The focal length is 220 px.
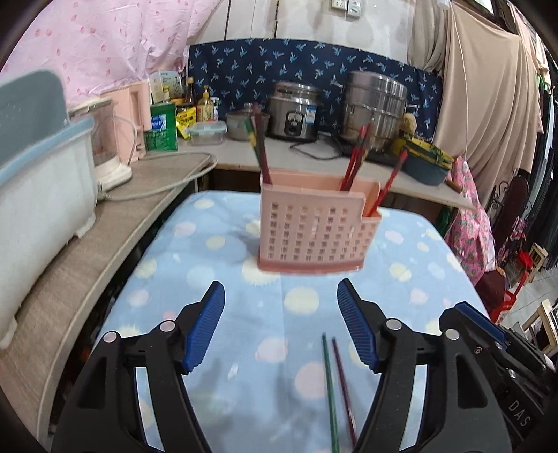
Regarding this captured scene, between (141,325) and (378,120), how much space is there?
2.950 ft

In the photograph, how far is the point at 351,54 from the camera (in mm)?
795

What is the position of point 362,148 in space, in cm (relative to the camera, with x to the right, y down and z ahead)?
(12.2, -11.4, 28.8)

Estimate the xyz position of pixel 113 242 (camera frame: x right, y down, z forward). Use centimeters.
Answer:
(-25.7, 2.6, 25.9)

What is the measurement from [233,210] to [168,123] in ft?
1.369

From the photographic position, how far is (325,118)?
105.6cm

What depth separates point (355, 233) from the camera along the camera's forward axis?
1.000 feet

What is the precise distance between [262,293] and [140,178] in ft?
1.322

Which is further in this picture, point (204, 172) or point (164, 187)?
point (204, 172)

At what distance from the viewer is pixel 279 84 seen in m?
0.752

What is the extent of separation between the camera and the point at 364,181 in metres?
0.320

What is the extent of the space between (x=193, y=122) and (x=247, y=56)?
46.6 centimetres

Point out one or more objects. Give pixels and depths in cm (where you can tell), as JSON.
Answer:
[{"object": "pink slotted utensil holder", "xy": [315, 228], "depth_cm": 29.3}, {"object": "back counter", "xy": [314, 166], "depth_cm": 65.6}, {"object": "pink appliance", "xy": [128, 115]}, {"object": "white-and-blue plastic box", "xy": [42, 188]}, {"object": "dark red chopstick", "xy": [344, 383], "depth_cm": 19.4}, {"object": "blue spotted tablecloth", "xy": [216, 264], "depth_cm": 33.6}]

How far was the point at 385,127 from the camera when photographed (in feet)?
2.292

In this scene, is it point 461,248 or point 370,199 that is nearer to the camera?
point 370,199

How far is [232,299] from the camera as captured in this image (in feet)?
0.939

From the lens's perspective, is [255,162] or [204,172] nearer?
[204,172]

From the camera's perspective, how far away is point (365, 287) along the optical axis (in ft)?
1.055
